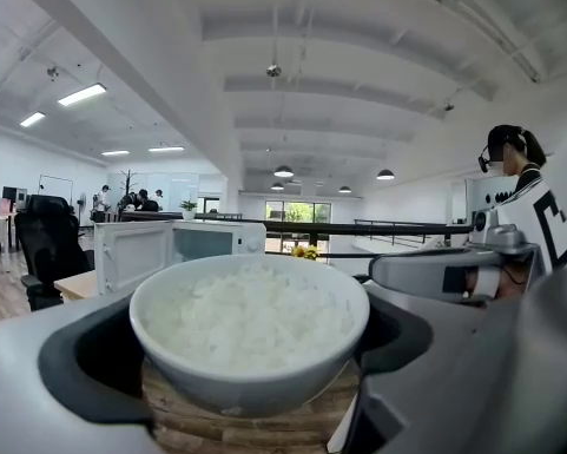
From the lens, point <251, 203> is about 6.1 metres away.
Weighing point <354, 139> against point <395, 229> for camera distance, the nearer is point <395, 229>.
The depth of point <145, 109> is 2.5 metres.
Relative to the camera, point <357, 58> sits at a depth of 2.1 metres.
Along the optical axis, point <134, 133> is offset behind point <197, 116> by 1.2 metres.
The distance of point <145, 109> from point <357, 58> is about 4.1 metres.
